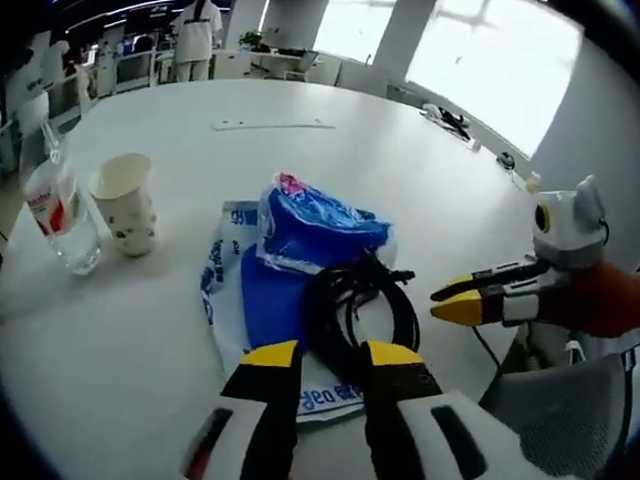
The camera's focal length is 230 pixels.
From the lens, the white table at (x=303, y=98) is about 67 cm away.
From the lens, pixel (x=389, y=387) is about 7 cm away.
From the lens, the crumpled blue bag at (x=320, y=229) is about 21 cm away.
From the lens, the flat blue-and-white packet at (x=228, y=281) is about 19 cm away.
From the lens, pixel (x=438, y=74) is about 191 cm away.
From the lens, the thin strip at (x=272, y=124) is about 46 cm away.
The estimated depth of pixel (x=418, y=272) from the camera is 26 cm.
